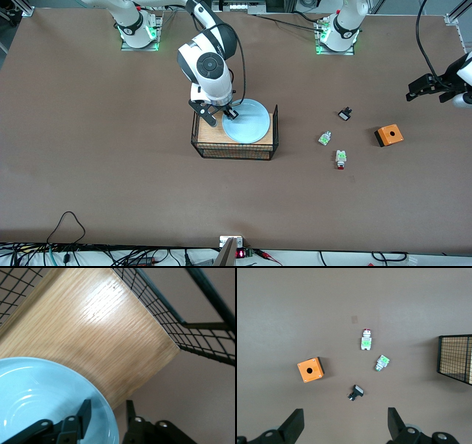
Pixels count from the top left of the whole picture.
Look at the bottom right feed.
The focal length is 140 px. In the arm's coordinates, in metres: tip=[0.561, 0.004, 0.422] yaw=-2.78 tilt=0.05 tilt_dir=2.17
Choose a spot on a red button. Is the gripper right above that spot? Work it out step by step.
Red button: pixel (366, 338)
Spot straight below the gripper: (352, 358)
Gap right in the picture ≈ 0.060 m
Gap up in the picture ≈ 0.080 m
Picture right, in the arm's axes = (cos(yaw), sin(yaw)) = (cos(-2.78), sin(-2.78)) = (-0.935, -0.354)
Picture up, in the arm's axes = (-sin(yaw), cos(yaw)) = (0.354, -0.935)
Move = gap right * picture right + gap up * picture up = 0.060 * (-0.935, -0.354) + 0.080 * (0.354, -0.935) = (-0.028, -0.096) m
Target = tip + move = (0.561, 0.004) + (-0.028, -0.096) = (0.533, -0.092) m
Length of the move = sqrt((-0.028)^2 + (-0.096)^2) = 0.100 m
Lined up (within 0.02 m)? 0.100 >= 0.02, so no
